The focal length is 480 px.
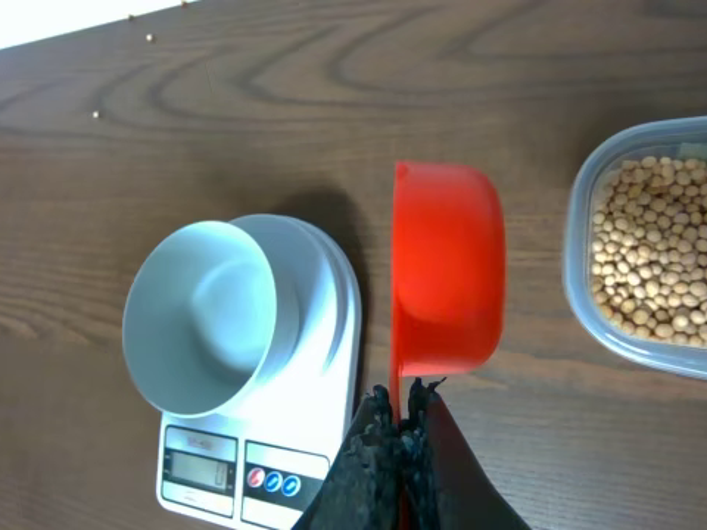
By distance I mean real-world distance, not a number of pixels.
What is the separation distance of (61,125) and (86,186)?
0.10m

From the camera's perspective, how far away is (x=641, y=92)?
0.959ft

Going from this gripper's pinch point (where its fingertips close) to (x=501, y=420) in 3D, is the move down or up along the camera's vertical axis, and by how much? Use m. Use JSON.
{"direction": "down", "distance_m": 0.062}

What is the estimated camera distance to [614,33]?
30.7 centimetres

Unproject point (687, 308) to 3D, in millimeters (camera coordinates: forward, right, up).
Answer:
(212, 157, -21)

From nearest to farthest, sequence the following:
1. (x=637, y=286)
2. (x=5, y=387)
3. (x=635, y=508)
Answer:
(x=637, y=286) → (x=635, y=508) → (x=5, y=387)

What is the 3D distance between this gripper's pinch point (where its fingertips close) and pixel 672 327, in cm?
18.5

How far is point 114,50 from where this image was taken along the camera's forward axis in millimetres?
534

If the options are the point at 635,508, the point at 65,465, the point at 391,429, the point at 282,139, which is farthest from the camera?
the point at 65,465

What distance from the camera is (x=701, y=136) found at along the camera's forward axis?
0.697 ft

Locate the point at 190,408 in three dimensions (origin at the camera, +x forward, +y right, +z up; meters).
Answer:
(0.296, -0.097, -0.087)

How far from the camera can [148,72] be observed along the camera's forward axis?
1.645 ft

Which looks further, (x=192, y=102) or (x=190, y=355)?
(x=192, y=102)

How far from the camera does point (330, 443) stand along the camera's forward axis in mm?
310

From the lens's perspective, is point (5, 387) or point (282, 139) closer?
point (282, 139)

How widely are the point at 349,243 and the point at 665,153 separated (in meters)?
0.21

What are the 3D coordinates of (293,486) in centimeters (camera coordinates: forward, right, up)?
(31.8, -3.9, -14.6)

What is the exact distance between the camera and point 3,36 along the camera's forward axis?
23.95 inches

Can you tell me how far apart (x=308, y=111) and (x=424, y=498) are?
37.9cm

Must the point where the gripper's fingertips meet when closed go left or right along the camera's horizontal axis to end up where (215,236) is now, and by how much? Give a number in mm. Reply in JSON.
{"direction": "left", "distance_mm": 95}

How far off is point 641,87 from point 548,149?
0.07 m

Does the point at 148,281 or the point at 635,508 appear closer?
the point at 635,508

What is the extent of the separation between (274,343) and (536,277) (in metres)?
0.17

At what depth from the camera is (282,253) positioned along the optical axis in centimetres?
33.3

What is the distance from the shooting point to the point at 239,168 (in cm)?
42.2

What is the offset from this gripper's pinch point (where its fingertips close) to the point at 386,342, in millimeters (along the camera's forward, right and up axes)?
(236, 17, -19)

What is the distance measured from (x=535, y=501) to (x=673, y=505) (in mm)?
72
